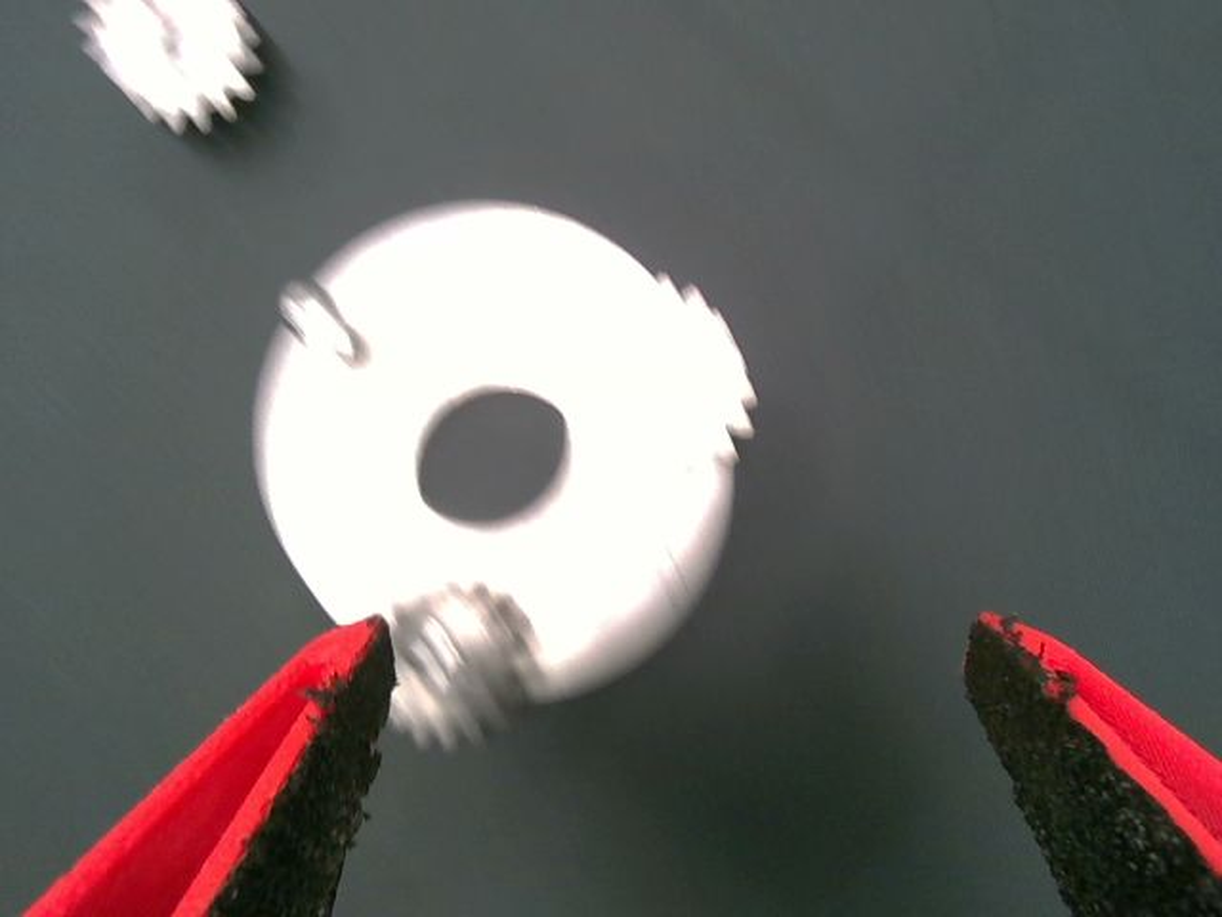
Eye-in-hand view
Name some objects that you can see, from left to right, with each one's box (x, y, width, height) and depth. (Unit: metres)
metal gear: [76, 0, 186, 134]; 0.213 m
metal gear: [390, 586, 143, 163]; 0.203 m

